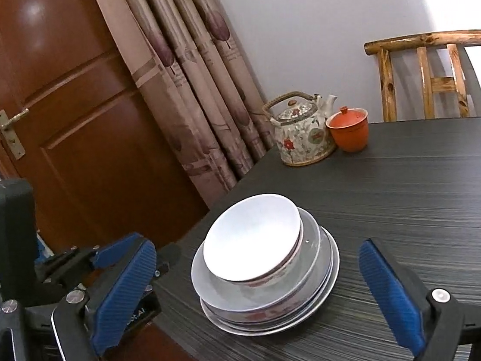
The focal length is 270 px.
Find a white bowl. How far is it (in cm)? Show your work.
Location: (254, 235)
Edge pixels: (208, 268), (296, 207)
Size in the image = √((296 - 208)² + (268 - 207)²) = 107 px
Physical size ≈ 11.1 cm
Distance from the camera = focal length · physical size / size in the image = 270 · 11.1 / 107 = 28.0 cm
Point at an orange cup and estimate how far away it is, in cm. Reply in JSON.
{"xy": [348, 124], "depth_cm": 48.0}
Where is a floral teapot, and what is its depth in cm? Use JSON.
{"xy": [304, 140], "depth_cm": 52.8}
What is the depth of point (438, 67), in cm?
55.6
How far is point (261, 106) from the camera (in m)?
1.048
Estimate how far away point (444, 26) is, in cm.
48.8
